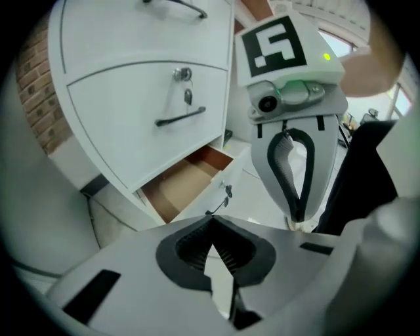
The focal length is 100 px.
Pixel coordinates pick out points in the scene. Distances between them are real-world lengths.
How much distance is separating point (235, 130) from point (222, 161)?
557mm

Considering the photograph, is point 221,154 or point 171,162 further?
point 221,154

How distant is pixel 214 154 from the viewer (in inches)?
14.35

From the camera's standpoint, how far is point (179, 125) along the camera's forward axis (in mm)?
175

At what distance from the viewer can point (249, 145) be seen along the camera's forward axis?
0.734 m

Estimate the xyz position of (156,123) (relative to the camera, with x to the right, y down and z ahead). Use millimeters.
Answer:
(-84, -69, 135)

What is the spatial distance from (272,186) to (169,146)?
179 millimetres

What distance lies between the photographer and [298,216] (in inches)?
2.81

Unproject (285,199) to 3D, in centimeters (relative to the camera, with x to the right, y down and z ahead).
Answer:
(7.3, 3.1, 8.2)

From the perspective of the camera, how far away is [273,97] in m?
0.065

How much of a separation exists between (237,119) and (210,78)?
0.641 metres

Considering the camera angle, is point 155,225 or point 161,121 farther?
point 155,225

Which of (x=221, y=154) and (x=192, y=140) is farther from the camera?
(x=221, y=154)

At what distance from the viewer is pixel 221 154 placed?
1.148 feet

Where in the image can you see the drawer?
[184,187]

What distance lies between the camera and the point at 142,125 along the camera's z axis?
0.120 metres

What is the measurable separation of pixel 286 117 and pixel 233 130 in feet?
2.633

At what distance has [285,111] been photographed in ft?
0.231
